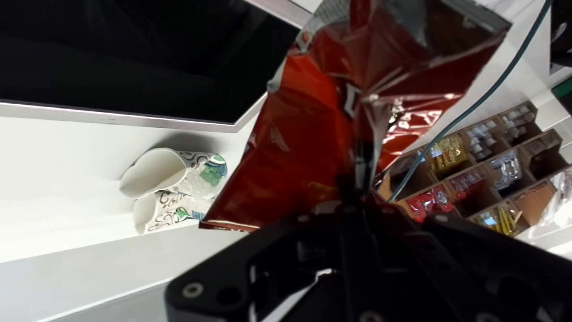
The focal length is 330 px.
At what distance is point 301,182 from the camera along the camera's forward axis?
0.15 meters

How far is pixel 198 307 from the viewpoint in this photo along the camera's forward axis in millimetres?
80

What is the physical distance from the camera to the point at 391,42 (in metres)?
0.12

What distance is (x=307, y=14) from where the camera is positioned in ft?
0.99

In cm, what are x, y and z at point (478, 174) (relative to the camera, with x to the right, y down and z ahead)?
(55.2, 3.7, 95.2)

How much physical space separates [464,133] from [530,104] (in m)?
0.25

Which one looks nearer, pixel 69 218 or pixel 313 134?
pixel 313 134

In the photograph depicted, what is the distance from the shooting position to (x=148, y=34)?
25.1 cm

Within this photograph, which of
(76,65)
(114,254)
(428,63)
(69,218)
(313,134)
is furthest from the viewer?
(114,254)

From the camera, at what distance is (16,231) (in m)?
0.43

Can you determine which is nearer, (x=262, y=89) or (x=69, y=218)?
(x=262, y=89)

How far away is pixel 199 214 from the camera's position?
0.53m

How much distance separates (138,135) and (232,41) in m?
0.15

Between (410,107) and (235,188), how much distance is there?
0.276 feet

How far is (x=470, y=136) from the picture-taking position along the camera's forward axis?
101.0 cm

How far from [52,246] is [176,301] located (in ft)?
1.91

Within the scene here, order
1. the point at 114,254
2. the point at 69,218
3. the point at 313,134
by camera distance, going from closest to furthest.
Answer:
1. the point at 313,134
2. the point at 69,218
3. the point at 114,254

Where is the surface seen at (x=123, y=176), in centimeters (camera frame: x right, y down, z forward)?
(-20.9, 1.9, 41.4)

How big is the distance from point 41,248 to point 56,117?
13.87 inches

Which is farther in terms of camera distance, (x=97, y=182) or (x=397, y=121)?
(x=97, y=182)

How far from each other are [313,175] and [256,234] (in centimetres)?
4.7

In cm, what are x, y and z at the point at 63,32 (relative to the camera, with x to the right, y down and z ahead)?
(-15.2, -8.7, 22.1)

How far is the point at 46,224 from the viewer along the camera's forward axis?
45.3 cm
